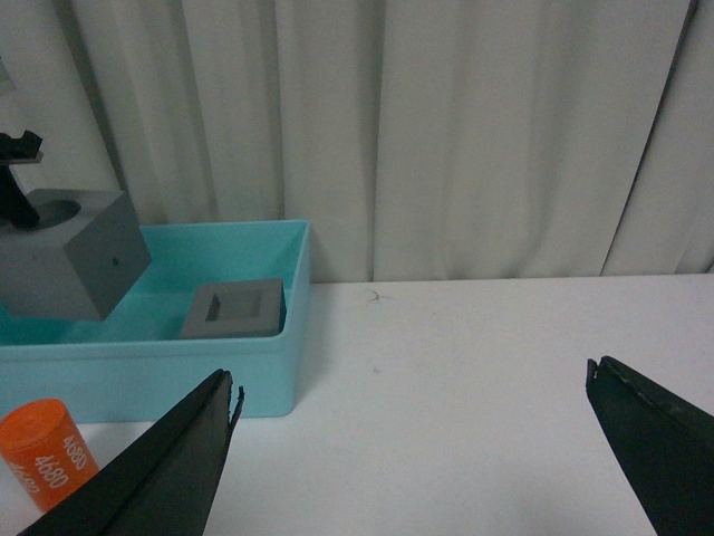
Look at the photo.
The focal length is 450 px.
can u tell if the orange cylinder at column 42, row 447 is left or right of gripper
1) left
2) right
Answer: 1
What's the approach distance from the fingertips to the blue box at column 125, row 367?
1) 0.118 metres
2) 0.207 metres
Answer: 2
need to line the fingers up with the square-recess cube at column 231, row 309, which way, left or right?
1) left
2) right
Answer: 1
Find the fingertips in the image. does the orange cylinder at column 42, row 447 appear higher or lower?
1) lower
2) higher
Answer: 1
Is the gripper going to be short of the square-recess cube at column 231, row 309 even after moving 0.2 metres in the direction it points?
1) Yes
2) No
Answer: 1
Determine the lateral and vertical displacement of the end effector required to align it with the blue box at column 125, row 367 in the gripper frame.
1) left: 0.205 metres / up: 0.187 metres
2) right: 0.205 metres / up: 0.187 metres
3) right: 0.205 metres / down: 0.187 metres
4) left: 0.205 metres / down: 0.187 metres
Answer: 4
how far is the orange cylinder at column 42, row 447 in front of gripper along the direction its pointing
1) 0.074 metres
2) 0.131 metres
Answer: 2
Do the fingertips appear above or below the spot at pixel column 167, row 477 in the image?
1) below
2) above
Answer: 2
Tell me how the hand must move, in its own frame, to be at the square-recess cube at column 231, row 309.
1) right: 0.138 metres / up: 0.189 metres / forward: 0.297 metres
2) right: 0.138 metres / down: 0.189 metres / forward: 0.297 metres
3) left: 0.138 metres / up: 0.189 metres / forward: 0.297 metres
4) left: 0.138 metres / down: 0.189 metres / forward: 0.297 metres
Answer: 4
